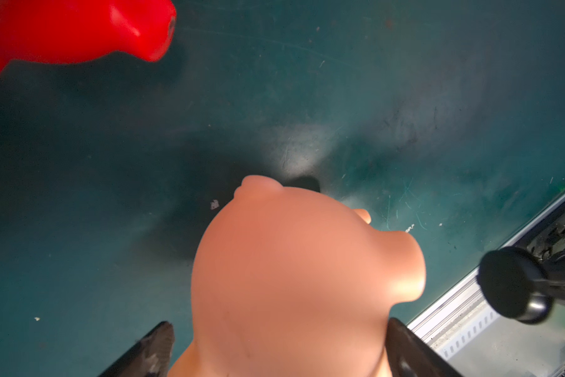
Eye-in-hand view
> What is the projected distance from the fingertips to the round black cap at column 512, row 282 along the approach direction (metres)?
0.017 meters or so.
> Exercise: find the lateral displacement from the fingertips to the round black cap at column 512, row 282. (in metres)
0.124 meters to the right, roughly.
